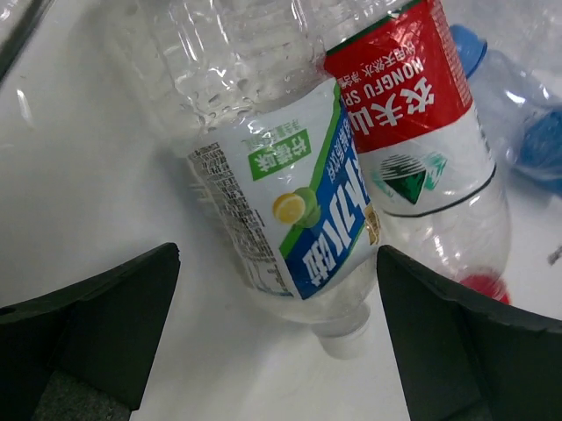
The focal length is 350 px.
Estimate depth: the green-white bottle seen at column 290, row 201.
(A) 0.174m (B) 0.121m
-> (B) 0.121m
does the surface at column 395, row 55 sit further than 0.058m away from the lens
(A) Yes (B) No
-> (A) Yes
Please estimate how far the surface at column 395, row 55 lies from the green-white bottle seen at column 290, row 201.
(A) 0.074m (B) 0.041m (C) 0.023m (D) 0.132m
-> (A) 0.074m
How far from the camera would you say the surface at column 378, row 39 is?
(A) 0.135m (B) 0.245m (C) 0.445m (D) 0.809m
-> (A) 0.135m
please estimate depth for the surface at column 227, row 196
(A) 0.266m (B) 0.122m (C) 0.580m
-> (B) 0.122m
What's the depth of the surface at column 490, row 160 in this frame?
(A) 0.362m (B) 0.167m
-> (B) 0.167m
Compared with the surface at column 142, row 384, is the surface at column 541, row 161 farther from the camera?
(A) Yes (B) No
-> (A) Yes
the camera and the surface at column 44, row 392 less than 0.1m apart?
(A) No (B) Yes
-> (B) Yes
